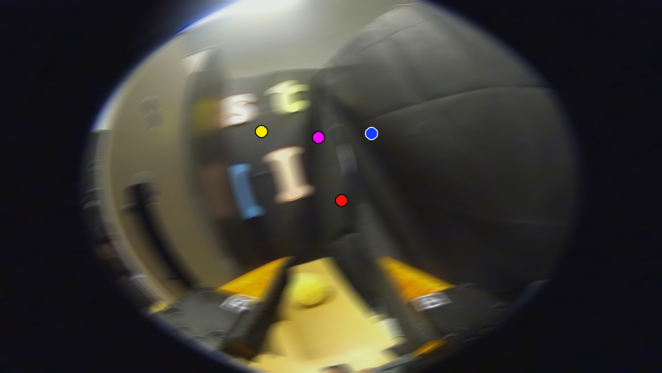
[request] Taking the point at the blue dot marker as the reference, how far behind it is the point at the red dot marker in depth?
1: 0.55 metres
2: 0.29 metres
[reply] 2
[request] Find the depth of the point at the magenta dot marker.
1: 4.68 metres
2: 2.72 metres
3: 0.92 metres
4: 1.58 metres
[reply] 3
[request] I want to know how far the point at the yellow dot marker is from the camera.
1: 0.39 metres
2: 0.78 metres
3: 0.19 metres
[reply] 2
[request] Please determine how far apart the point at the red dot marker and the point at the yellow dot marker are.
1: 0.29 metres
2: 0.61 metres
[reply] 2
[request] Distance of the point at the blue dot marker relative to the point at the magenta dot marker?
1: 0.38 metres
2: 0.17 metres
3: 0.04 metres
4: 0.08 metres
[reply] 1
